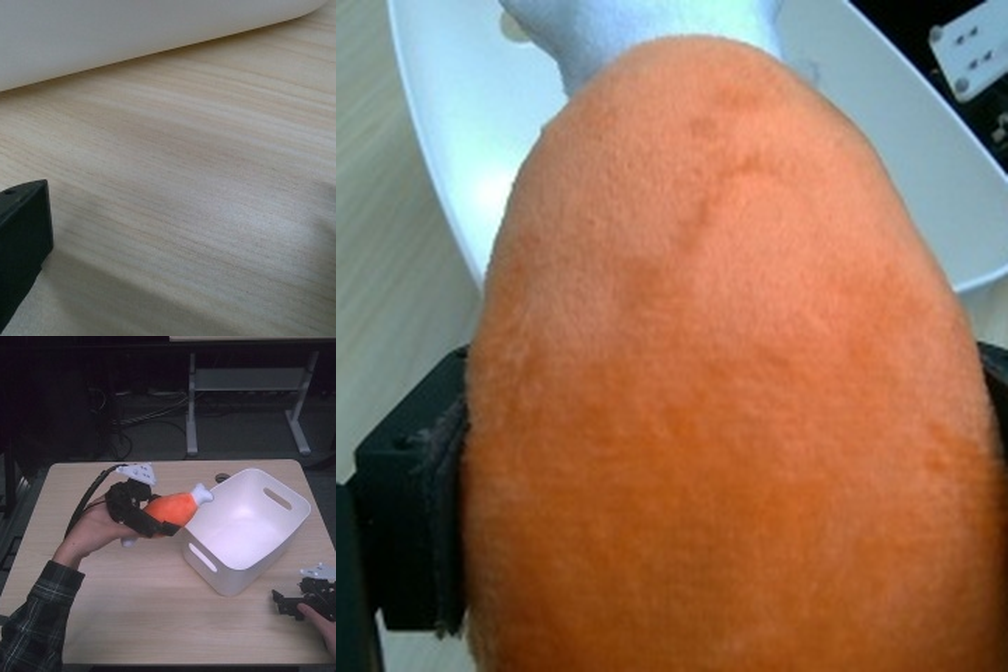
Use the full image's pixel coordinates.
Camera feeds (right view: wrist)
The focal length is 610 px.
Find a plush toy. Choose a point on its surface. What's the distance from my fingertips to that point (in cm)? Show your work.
Where the fingertips would meet: at (726, 376), depth: about 11.4 cm
Plush toy: at (726, 393), depth: about 6.1 cm
Forward = object depth - fingertip depth = 6.1 - 11.4 = -5.3 cm
Right of the fingertips: about -0.4 cm
Down from the fingertips: about -0.2 cm
Total distance = sqrt(forward^2 + right^2 + down^2) = sqrt((-5.3)^2 + (-0.4)^2 + (-0.2)^2) = 5.3 cm
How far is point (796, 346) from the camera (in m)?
0.06
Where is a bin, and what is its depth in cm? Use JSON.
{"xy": [922, 183], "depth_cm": 24.9}
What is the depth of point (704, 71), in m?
0.08
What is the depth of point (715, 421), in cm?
6.1
